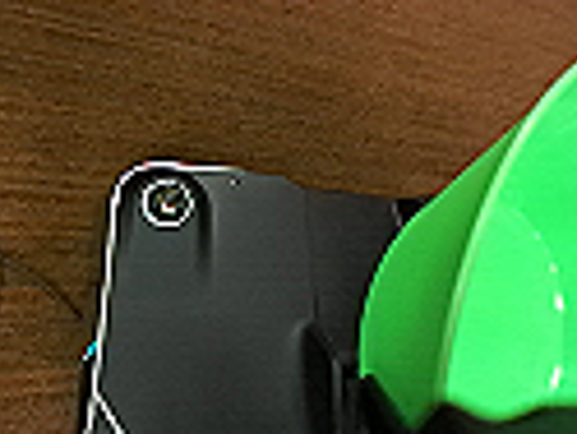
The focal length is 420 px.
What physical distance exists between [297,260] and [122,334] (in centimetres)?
20.9

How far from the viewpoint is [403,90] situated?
0.953 m

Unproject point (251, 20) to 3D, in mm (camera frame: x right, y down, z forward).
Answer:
(-79, -425, 913)

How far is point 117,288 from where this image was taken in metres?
0.443

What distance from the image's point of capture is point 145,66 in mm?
795

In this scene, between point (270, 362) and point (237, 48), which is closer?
point (270, 362)

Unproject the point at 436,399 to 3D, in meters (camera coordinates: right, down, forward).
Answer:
(0.051, 0.063, 0.143)

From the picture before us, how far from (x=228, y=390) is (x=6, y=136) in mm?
542

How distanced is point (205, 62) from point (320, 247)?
484mm

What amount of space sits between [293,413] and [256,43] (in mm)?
745

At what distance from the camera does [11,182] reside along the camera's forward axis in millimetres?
637

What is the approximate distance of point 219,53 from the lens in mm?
872

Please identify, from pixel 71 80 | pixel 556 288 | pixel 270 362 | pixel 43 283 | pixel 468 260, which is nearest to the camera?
pixel 468 260

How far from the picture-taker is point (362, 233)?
2.223ft

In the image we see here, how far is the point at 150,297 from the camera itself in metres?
0.448

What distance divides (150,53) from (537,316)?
0.822 meters

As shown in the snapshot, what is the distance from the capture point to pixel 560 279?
17.3 cm

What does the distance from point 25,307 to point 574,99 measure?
634 millimetres

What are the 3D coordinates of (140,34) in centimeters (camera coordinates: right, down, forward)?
(-28.5, -35.4, 82.8)

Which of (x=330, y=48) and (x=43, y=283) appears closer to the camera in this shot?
(x=43, y=283)

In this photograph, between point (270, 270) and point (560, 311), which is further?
point (270, 270)

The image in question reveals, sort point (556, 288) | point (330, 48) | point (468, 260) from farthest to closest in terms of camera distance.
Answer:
point (330, 48) → point (556, 288) → point (468, 260)

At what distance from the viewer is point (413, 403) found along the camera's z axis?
0.155 metres
